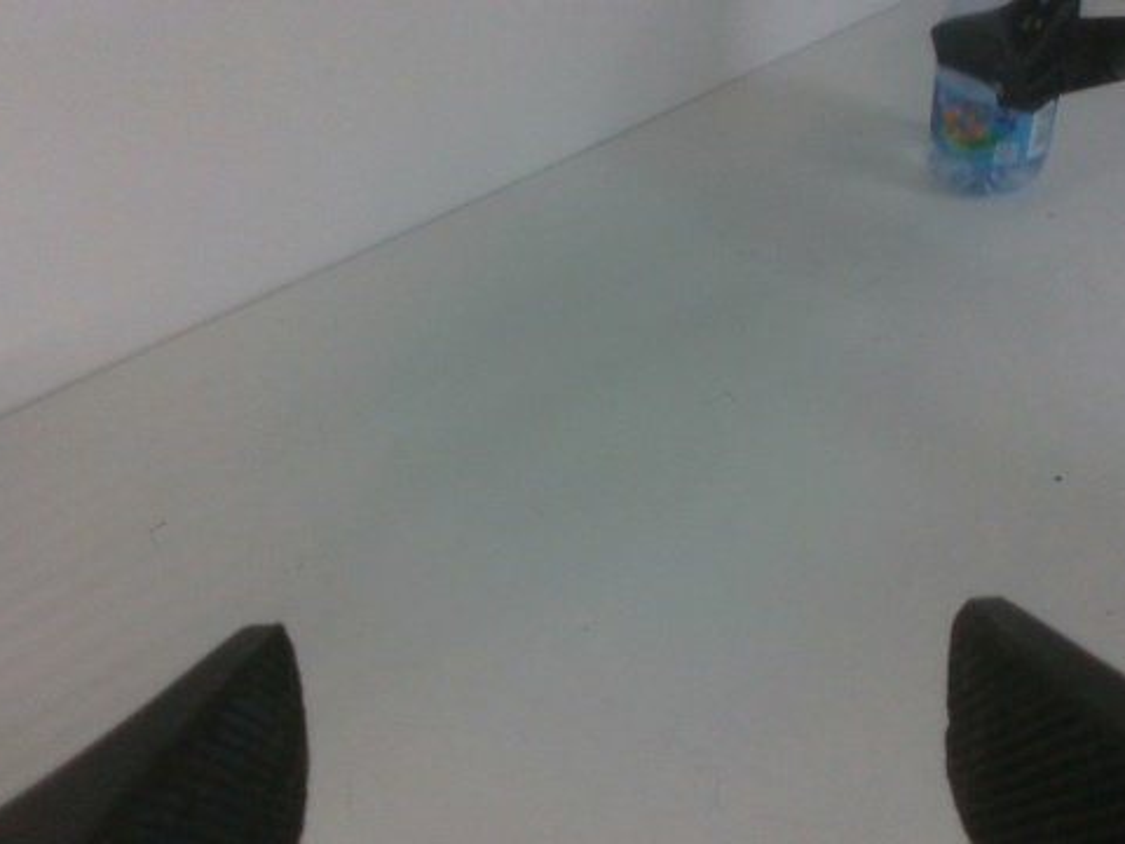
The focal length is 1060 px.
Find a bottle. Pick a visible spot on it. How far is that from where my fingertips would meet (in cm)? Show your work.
Where the fingertips would meet: pixel (632, 697), depth ≈ 11.9 cm
Bottle: pixel (987, 153), depth ≈ 60.0 cm
Forward = object depth − fingertip depth = 60.0 − 11.9 = 48.1 cm
Right of the fingertips ≈ 21.6 cm
Down from the fingertips ≈ -18.1 cm
Distance = √(forward² + right² + down²) = √(48.1² + 21.6² + (-18.1)²) = 55.7 cm
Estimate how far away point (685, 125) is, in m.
0.69
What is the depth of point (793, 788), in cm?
39.6
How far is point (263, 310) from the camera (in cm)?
60.4
